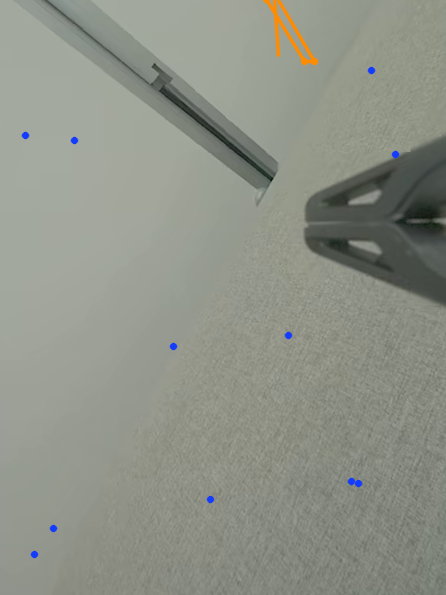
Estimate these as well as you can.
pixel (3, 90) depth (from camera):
62.8 centimetres
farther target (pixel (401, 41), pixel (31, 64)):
Pixel (31, 64)
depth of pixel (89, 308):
73.9 centimetres
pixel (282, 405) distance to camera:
28.5 centimetres
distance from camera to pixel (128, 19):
66.0 centimetres
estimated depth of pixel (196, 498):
31.6 centimetres
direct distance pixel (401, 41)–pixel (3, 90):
52.1 centimetres
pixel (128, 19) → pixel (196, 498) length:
64.4 centimetres
